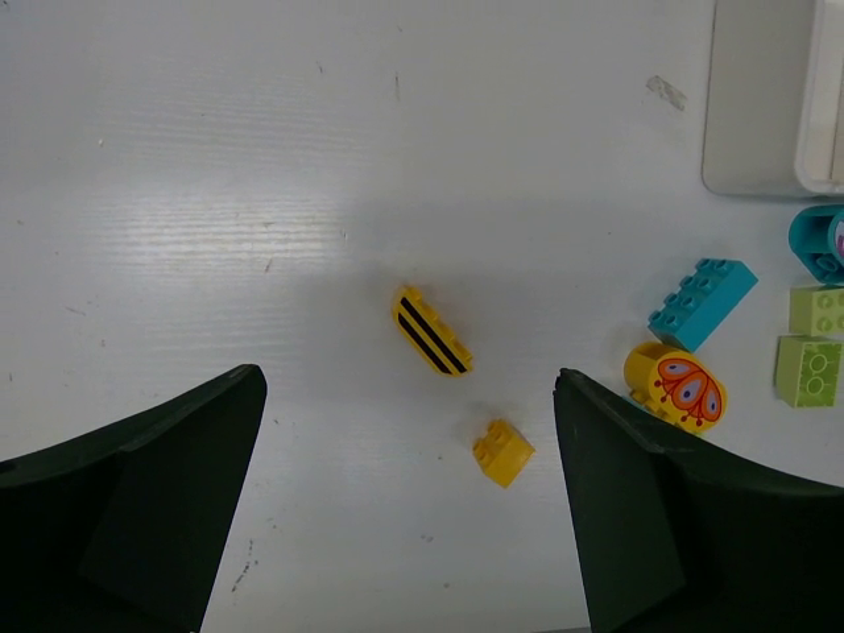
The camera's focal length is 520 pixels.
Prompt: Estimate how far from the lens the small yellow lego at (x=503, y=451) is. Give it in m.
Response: 0.32 m

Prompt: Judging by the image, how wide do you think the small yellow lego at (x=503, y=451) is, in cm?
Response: 3 cm

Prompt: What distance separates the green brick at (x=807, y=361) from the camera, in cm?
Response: 35 cm

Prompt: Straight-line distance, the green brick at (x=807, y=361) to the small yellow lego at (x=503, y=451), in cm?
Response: 22 cm

